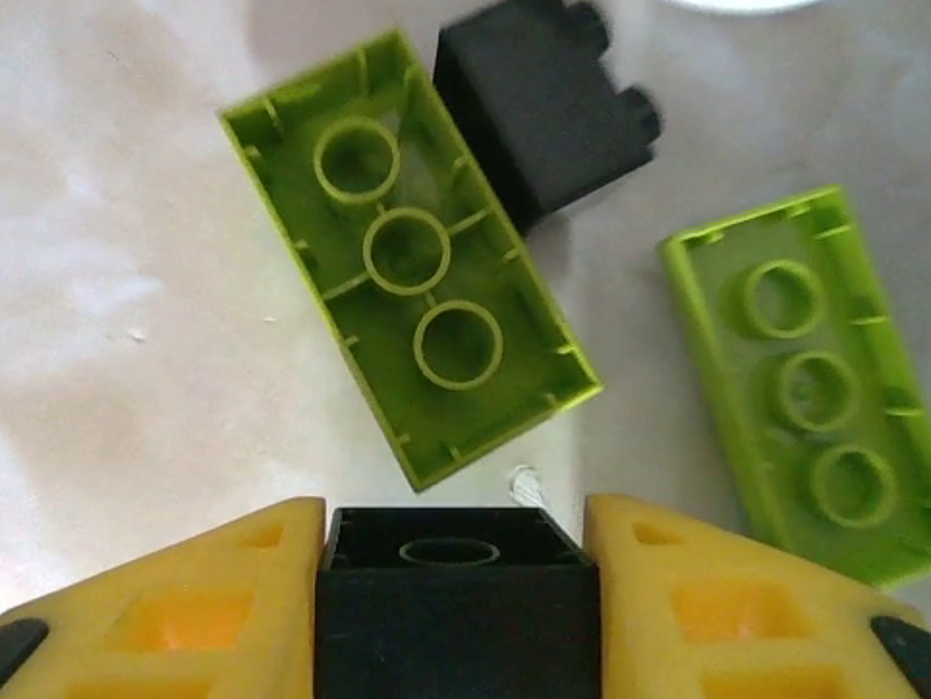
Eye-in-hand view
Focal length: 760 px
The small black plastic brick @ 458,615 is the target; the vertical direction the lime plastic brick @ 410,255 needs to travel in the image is down.
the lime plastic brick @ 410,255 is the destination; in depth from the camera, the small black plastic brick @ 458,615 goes farther
